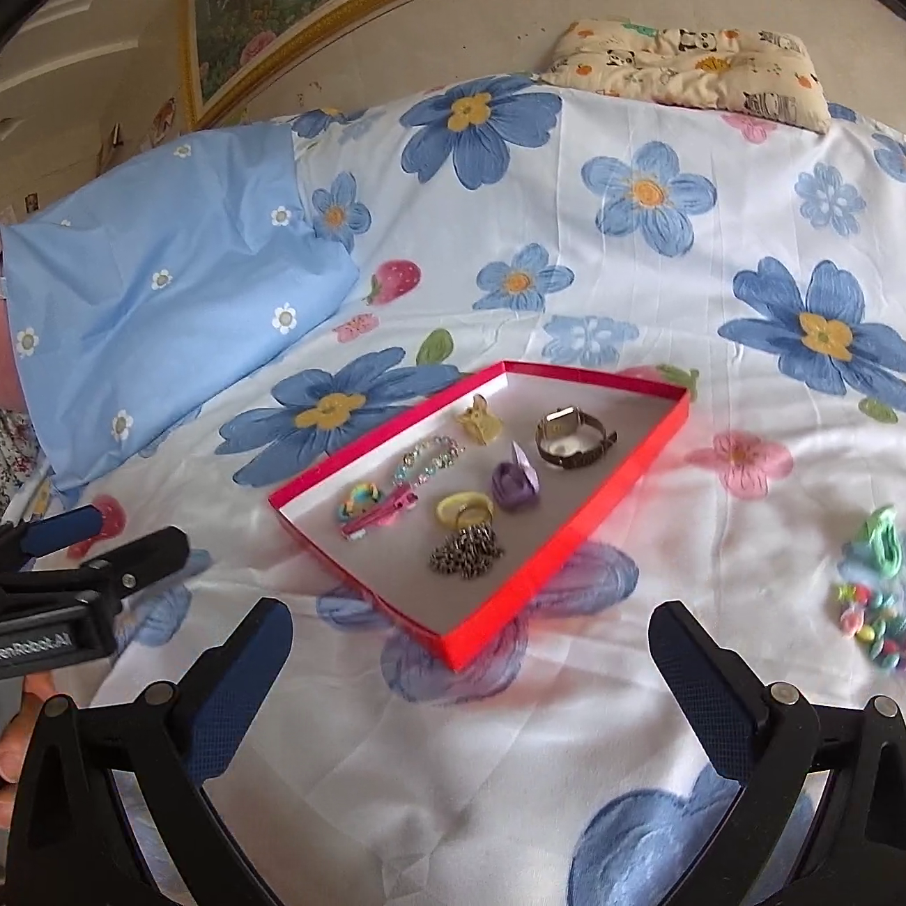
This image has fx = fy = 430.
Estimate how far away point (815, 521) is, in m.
0.204
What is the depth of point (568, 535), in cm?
22.0
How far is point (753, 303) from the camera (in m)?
0.431
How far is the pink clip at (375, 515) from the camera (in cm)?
30.4
